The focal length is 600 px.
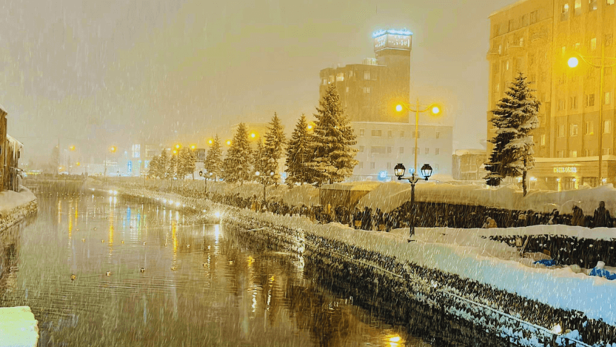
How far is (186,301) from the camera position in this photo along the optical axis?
14.1 meters

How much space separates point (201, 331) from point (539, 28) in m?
59.7

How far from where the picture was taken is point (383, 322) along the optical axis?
1327 cm

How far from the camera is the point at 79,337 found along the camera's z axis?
1088cm

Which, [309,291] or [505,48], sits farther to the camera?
[505,48]

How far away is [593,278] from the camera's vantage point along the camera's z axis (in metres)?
10.3

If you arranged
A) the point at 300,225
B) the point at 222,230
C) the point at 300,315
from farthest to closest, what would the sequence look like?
1. the point at 222,230
2. the point at 300,225
3. the point at 300,315

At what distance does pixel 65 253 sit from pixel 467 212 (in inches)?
657

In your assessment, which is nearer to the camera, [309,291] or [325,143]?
[309,291]

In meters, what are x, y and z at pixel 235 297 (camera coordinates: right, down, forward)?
(-1.78, 3.03, 14.76)

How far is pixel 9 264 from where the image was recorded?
1862cm

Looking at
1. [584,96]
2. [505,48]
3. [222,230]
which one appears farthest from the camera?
[505,48]

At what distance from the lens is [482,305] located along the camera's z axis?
42.2 feet

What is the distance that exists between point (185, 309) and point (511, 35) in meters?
61.4

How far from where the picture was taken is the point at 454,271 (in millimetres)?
14086

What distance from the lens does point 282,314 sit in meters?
13.3

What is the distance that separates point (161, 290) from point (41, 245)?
33.4ft

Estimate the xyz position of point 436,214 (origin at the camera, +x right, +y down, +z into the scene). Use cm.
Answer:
(621, 199, 2917)

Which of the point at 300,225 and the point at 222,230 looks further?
the point at 222,230

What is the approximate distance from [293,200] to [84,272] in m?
32.4

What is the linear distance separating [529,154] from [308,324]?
22.3 meters

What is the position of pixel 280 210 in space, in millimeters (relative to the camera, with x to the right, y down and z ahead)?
(-1491, 2008, 32406)

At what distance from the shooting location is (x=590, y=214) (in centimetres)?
2073
